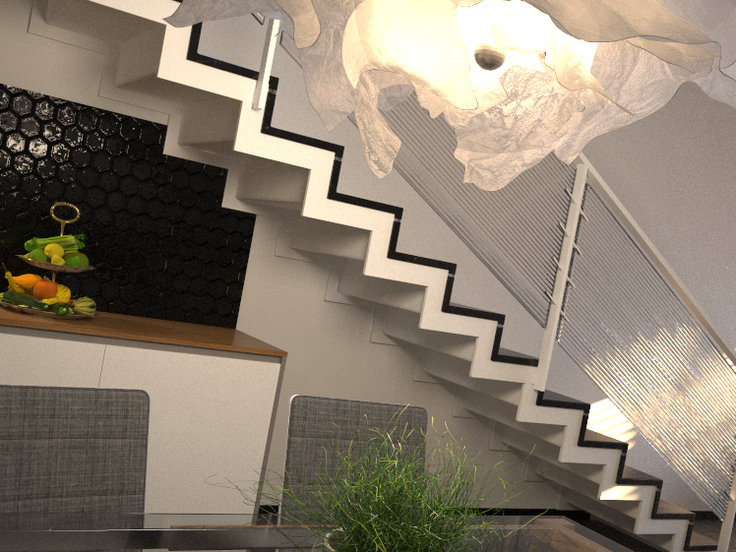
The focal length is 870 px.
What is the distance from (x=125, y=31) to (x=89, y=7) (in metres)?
0.29

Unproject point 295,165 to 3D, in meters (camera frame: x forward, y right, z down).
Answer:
(3.15, -0.26, -0.39)

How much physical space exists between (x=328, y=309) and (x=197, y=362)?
3.43 feet

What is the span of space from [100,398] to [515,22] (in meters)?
1.22

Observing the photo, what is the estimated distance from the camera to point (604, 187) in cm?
375

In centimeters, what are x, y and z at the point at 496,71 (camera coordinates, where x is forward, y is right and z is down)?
(157, 23, -37)

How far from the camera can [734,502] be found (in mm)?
4424

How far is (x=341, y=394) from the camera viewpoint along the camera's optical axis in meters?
4.34

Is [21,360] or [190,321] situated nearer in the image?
[21,360]

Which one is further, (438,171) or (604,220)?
(604,220)

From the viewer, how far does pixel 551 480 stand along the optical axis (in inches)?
199

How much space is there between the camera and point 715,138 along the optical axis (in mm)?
5437

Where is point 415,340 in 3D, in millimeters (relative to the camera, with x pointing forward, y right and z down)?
(4103, 226, 307)

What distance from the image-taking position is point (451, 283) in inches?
137

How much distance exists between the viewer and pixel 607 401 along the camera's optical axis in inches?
206

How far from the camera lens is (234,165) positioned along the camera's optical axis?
3938mm

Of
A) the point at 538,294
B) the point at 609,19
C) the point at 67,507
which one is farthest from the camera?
the point at 538,294

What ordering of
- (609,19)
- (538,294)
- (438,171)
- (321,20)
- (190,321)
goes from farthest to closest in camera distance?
1. (190,321)
2. (538,294)
3. (438,171)
4. (321,20)
5. (609,19)

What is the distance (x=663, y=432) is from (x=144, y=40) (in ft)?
9.51

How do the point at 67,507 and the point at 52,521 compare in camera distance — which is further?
the point at 67,507

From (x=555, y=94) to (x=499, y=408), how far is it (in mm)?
3016

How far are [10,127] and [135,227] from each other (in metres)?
0.61

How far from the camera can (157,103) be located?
148 inches
